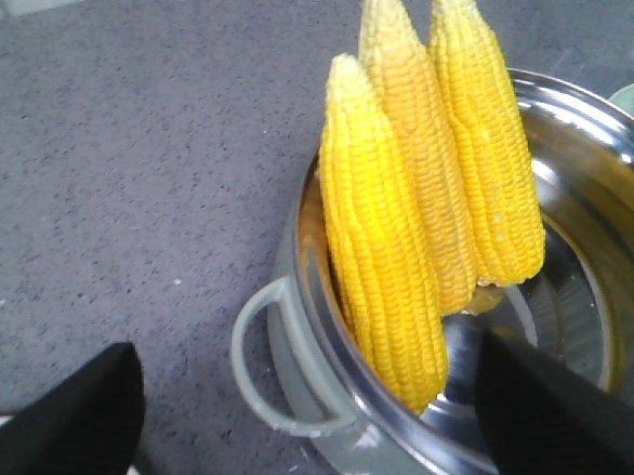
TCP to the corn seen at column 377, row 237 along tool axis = 12.7 centimeters
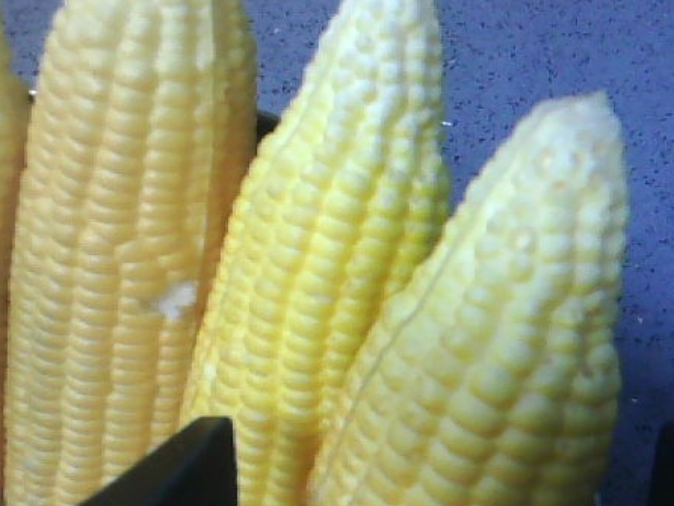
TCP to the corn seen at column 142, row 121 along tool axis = 3.7 centimeters
